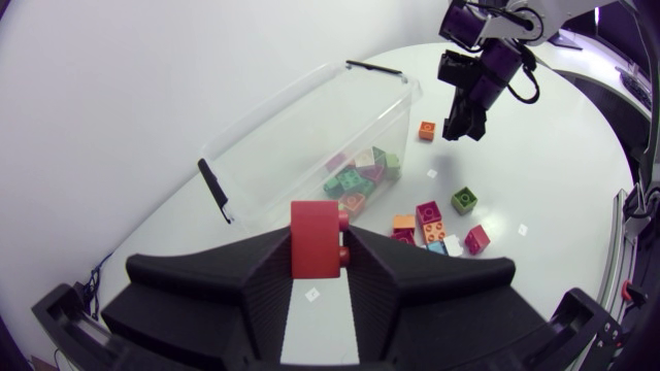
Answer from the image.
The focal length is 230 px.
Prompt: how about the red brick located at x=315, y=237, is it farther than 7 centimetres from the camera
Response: Yep.

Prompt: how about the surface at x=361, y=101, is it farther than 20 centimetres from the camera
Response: Yep.

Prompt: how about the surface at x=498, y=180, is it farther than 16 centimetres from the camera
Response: Yep.

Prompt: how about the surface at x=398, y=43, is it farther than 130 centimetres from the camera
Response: Nope.

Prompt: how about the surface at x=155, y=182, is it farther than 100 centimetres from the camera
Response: Nope.

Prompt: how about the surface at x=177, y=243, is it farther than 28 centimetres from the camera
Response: Yep.

